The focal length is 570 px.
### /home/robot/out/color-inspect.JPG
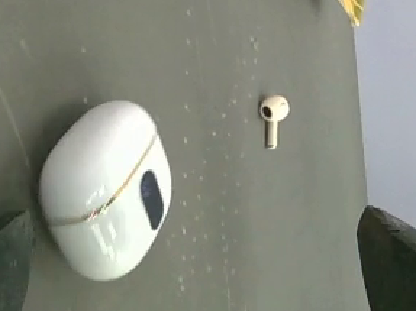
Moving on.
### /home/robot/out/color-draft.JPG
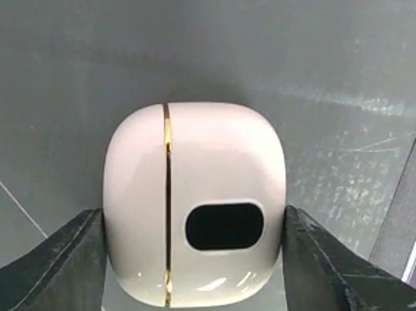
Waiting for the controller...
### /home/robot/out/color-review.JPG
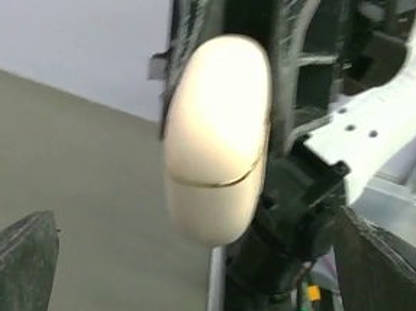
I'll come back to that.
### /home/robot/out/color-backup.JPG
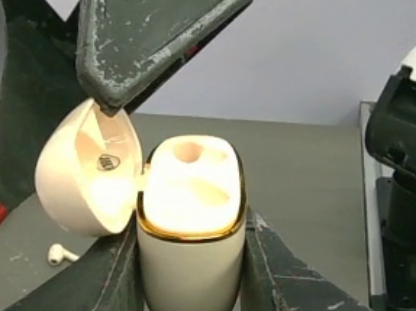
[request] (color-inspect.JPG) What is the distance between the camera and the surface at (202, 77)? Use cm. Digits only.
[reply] 26.6
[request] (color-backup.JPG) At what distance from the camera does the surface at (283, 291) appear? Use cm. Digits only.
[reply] 9.2
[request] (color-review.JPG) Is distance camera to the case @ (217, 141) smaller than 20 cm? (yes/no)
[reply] Yes
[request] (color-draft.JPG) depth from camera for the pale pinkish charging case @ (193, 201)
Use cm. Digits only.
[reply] 13.0
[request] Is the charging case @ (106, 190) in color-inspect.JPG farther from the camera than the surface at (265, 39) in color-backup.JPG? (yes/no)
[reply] No
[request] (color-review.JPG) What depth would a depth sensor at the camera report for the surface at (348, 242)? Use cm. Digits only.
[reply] 13.3
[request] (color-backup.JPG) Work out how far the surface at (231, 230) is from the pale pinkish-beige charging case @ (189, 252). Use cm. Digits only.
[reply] 0.9
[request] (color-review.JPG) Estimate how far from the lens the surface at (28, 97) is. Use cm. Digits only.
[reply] 67.7
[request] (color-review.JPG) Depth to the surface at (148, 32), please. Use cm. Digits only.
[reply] 72.9
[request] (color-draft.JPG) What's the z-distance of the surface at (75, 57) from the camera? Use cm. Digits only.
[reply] 14.0
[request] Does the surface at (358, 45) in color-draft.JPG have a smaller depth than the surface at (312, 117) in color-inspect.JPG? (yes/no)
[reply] Yes
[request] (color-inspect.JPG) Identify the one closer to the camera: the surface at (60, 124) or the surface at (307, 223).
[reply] surface at (60, 124)
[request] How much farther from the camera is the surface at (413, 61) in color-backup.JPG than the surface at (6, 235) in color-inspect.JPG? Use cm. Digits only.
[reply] 31.6
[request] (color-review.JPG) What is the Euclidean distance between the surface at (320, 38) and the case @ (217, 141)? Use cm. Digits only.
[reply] 10.1
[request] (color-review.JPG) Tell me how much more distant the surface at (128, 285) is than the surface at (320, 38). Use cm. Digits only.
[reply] 28.6
